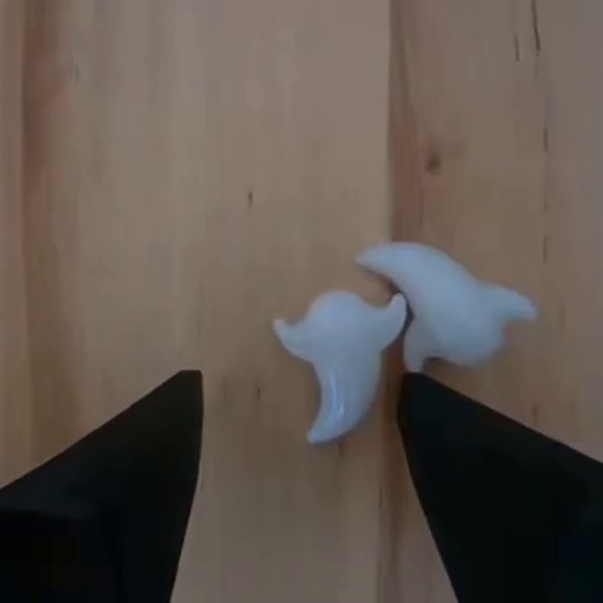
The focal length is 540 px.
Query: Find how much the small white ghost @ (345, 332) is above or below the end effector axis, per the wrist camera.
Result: 0.013 m up relative to the gripper axis.
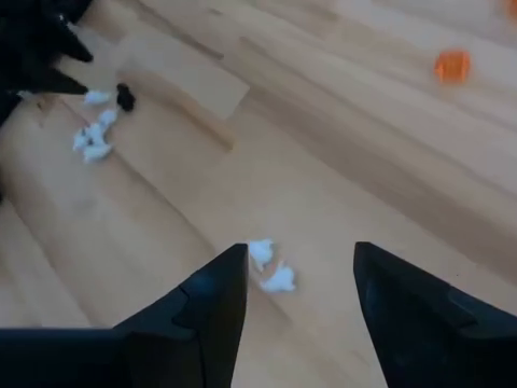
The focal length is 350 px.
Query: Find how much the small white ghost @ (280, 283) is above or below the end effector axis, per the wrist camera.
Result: 0.097 m down relative to the gripper axis.
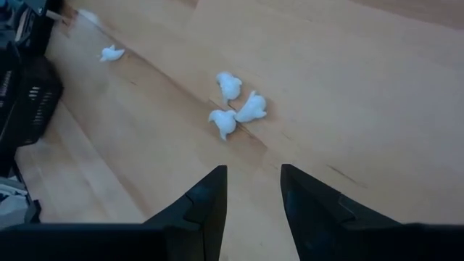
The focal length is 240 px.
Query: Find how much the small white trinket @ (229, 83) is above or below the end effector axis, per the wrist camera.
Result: 0.027 m up relative to the gripper axis.
